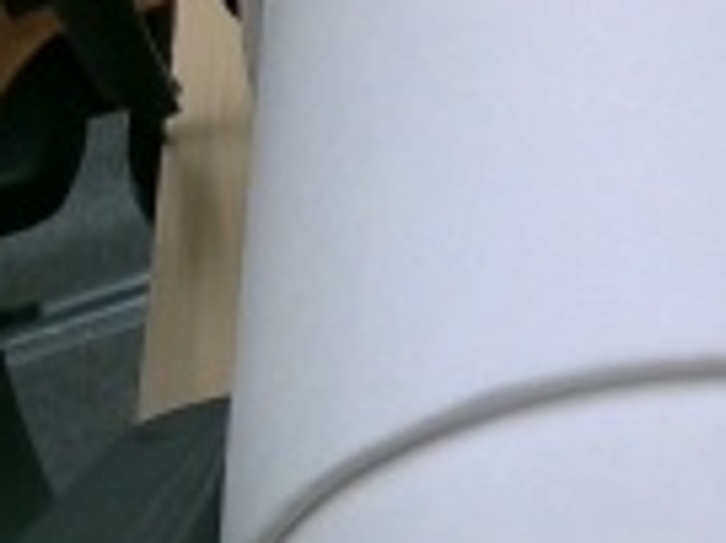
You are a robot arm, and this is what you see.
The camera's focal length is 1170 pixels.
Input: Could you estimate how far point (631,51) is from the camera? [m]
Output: 0.066 m
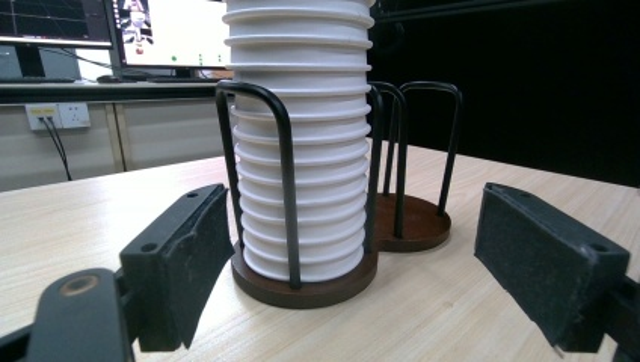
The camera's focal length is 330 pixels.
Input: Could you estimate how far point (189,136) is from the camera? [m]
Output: 1.482 m
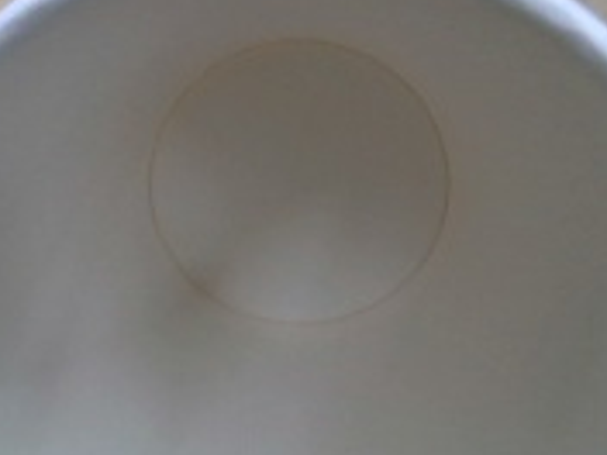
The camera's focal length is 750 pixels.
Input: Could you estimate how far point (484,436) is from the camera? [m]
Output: 0.085 m
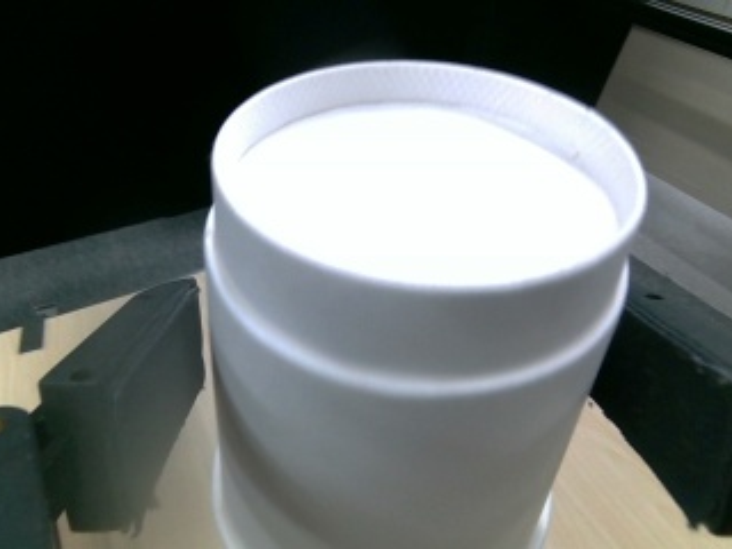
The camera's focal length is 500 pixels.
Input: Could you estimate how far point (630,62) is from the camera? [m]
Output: 1.399 m
